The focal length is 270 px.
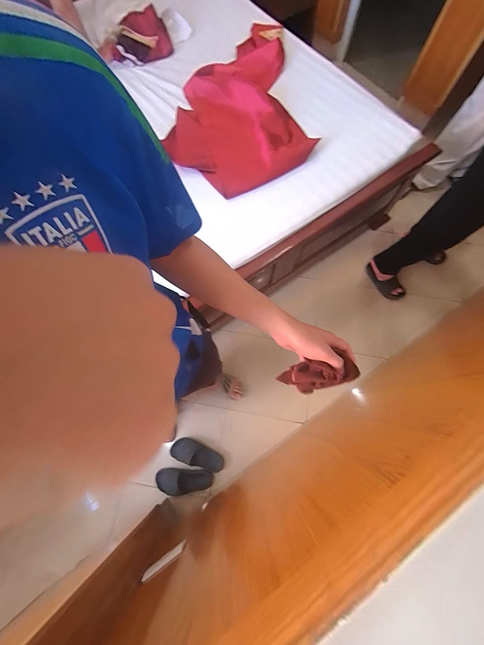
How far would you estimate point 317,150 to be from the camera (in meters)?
1.118

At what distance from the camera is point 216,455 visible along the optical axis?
123.9 centimetres

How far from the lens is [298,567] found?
35.5 cm

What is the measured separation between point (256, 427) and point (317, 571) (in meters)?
0.998

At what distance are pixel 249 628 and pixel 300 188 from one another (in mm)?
1181

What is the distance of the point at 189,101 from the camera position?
4.166ft

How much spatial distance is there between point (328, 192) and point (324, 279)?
0.589 meters

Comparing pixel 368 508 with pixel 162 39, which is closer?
pixel 368 508

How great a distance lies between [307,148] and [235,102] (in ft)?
1.303

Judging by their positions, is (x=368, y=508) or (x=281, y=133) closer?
(x=368, y=508)

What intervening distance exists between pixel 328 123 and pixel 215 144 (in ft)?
1.749

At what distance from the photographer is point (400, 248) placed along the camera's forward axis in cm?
140.1

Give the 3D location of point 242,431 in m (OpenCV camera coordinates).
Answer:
(0.001, 0.524, 1.296)

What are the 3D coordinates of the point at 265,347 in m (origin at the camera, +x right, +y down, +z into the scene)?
(0.125, 0.130, 1.403)

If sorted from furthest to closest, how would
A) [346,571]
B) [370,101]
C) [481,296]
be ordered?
[481,296] > [370,101] > [346,571]

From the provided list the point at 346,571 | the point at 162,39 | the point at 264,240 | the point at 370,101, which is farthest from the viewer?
the point at 162,39

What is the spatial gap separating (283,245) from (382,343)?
0.805 metres

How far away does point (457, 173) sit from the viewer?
5.382 ft

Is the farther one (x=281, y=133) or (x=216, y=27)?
(x=216, y=27)

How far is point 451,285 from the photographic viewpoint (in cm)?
145.0

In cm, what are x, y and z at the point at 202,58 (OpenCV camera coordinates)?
(-19.7, -132.9, 135.3)

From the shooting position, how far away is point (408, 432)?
0.496 m

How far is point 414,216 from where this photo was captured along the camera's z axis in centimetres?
156.9
